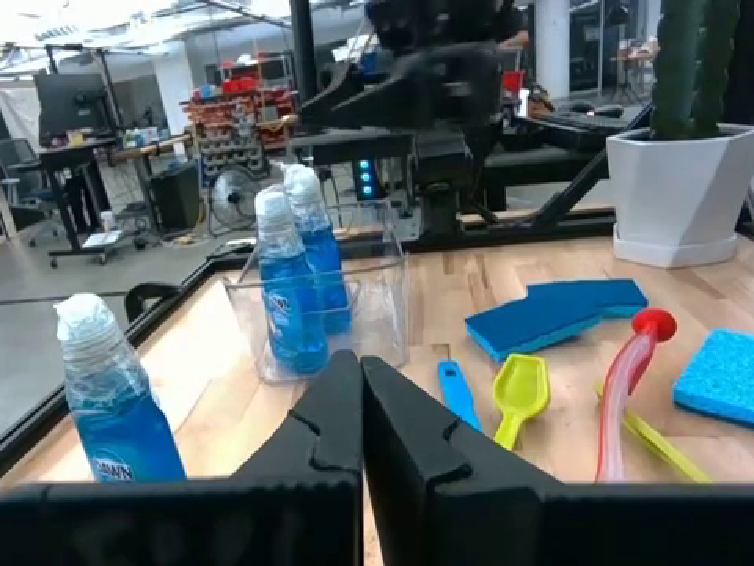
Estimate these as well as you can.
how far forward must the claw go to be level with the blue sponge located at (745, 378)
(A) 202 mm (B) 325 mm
(A) 202 mm

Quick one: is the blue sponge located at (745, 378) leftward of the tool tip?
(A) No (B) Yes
(A) No

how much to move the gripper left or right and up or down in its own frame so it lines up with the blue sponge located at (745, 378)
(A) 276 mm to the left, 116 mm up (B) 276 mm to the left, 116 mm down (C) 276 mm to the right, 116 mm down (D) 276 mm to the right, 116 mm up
(C) 276 mm to the right, 116 mm down

